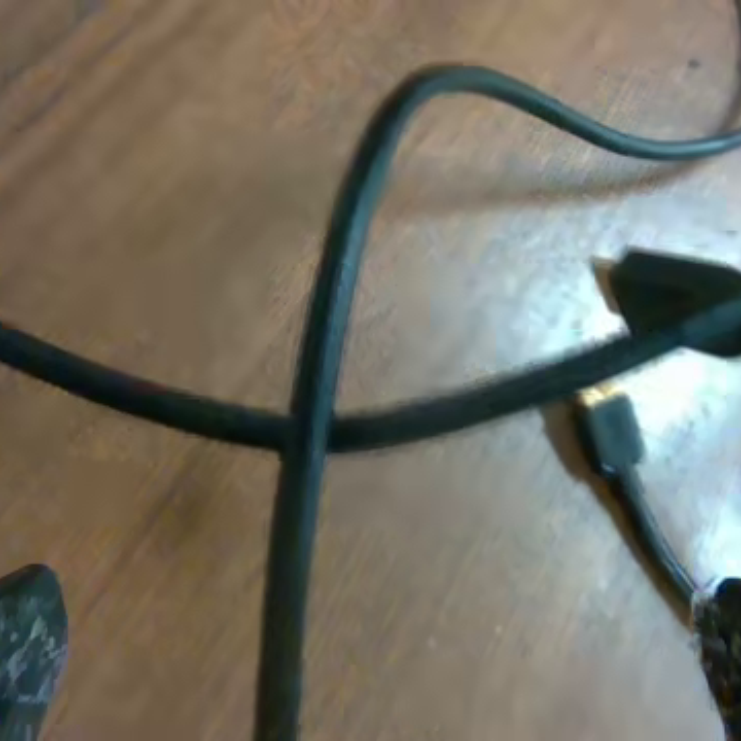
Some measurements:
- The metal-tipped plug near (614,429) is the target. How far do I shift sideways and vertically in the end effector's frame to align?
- 60 mm right and 23 mm down
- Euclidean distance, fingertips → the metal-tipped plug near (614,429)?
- Around 109 mm
